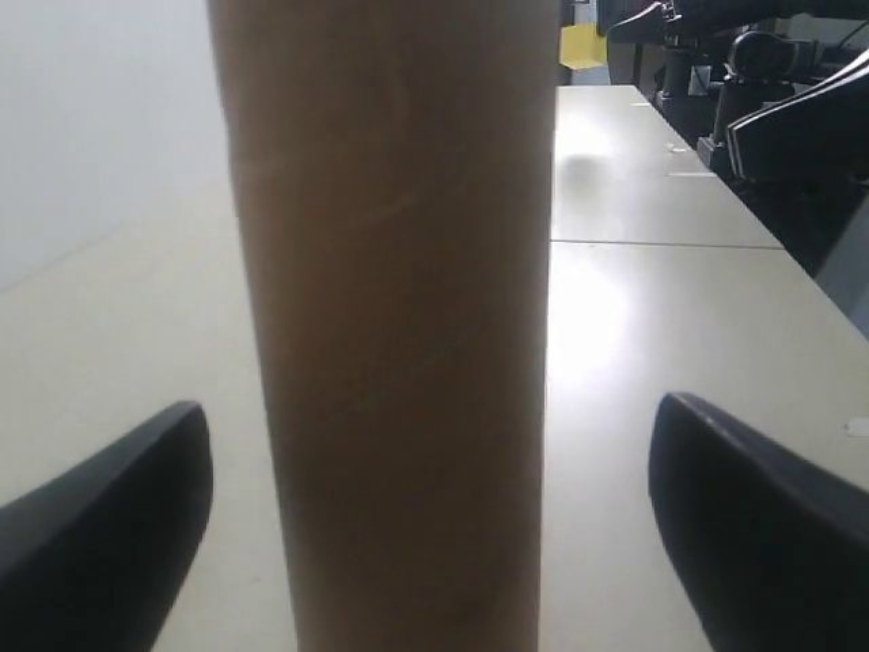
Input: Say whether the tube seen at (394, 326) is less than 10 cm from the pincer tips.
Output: yes
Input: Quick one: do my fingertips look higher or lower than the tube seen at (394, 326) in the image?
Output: lower
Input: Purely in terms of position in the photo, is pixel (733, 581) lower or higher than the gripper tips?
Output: lower
